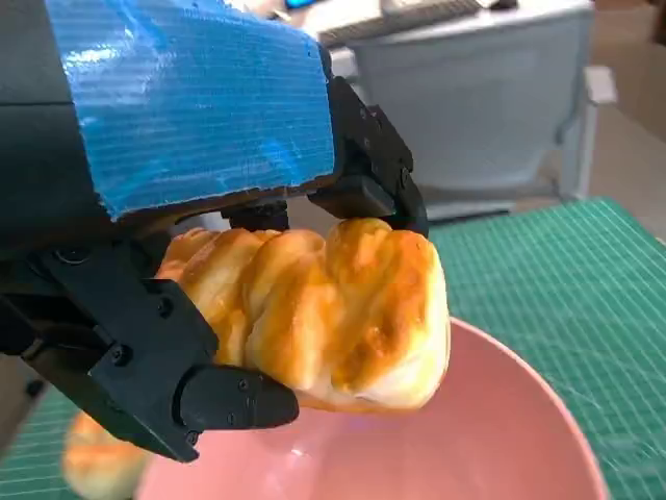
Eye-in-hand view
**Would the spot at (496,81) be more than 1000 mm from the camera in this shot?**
No.

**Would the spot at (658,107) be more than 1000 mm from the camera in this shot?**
Yes.

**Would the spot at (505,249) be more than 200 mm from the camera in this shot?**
Yes.

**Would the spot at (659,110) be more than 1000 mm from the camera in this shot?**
Yes.

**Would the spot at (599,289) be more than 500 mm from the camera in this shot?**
No.

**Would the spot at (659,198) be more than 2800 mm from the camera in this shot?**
No.

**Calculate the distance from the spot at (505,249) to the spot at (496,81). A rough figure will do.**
529 mm.

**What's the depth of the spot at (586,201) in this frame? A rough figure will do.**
454 mm.

